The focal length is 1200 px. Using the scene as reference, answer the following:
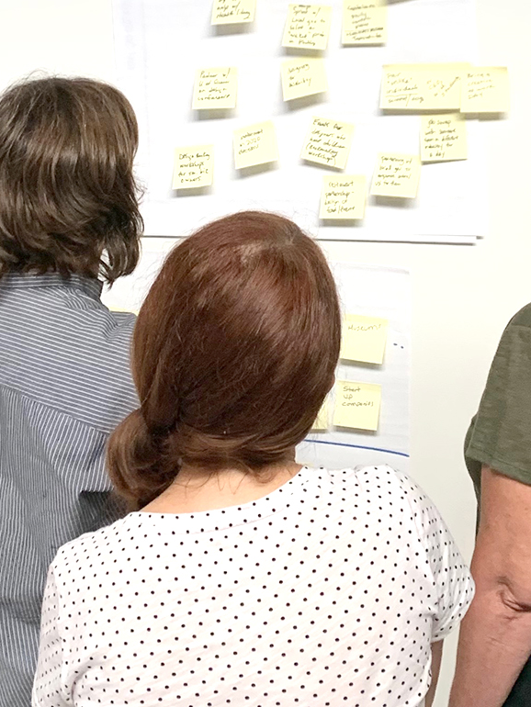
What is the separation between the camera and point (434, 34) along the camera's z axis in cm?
200

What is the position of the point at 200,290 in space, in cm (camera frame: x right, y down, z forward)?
(-6, -5, 104)

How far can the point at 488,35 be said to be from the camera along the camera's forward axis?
198 centimetres

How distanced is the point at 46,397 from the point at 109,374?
0.25ft

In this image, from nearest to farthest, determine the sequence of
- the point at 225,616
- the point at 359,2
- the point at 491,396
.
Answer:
the point at 225,616 → the point at 491,396 → the point at 359,2

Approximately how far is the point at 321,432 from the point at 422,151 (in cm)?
54

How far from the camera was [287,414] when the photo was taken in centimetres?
107

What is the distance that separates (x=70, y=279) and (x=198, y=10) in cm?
86

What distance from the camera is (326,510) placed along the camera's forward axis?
3.51ft

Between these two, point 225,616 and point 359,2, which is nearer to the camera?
point 225,616

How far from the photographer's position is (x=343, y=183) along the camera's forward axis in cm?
211

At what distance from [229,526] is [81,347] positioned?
0.44m

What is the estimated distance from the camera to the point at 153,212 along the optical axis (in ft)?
7.34

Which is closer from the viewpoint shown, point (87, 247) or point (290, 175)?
point (87, 247)

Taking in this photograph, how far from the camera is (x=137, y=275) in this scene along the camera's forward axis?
2.27 m

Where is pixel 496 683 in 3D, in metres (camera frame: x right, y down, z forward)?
(0.26, 0.37, 1.41)

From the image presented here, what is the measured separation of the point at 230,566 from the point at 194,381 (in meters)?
0.16

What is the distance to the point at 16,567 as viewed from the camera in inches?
58.0

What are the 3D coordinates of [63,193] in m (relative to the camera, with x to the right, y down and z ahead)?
(-0.24, -0.19, 1.42)

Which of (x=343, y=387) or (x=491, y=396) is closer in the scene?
(x=491, y=396)

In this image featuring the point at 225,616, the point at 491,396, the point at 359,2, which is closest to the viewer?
the point at 225,616

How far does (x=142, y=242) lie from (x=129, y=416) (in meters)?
1.16

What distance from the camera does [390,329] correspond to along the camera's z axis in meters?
2.14
